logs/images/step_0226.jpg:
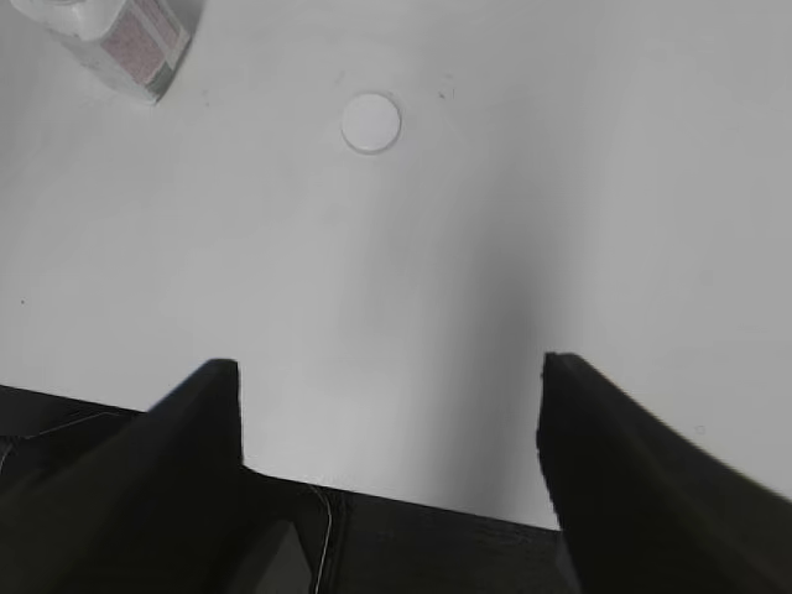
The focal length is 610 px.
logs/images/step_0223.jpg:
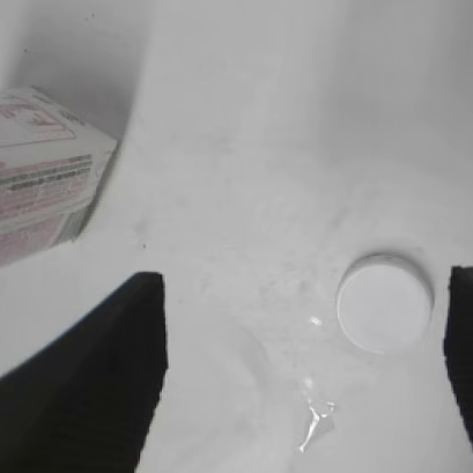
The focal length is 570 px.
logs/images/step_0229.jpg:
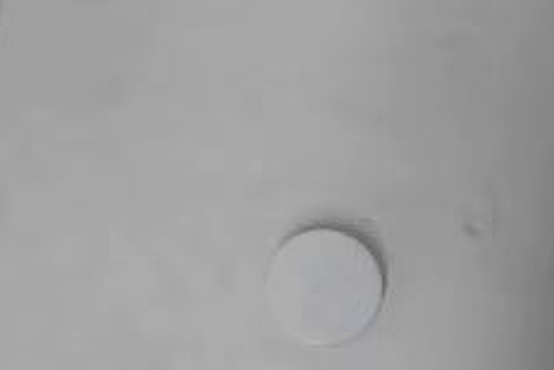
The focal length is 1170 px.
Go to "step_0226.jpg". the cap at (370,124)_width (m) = 0.040
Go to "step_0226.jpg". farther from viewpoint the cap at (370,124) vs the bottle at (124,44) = cap
